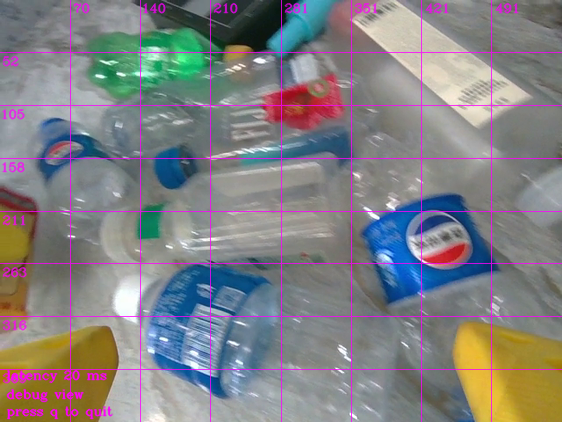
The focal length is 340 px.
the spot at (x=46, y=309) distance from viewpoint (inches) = 11
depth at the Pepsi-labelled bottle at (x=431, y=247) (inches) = 6
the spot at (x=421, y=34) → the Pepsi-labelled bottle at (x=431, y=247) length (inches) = 6
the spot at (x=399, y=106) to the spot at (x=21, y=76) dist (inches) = 20
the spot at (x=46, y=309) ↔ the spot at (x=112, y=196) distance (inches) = 4
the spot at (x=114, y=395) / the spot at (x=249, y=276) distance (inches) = 5
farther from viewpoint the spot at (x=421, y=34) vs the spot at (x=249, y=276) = spot at (x=421, y=34)
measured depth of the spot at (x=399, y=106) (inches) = 8
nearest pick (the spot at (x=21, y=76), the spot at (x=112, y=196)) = spot at (x=112, y=196)
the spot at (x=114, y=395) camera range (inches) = 9
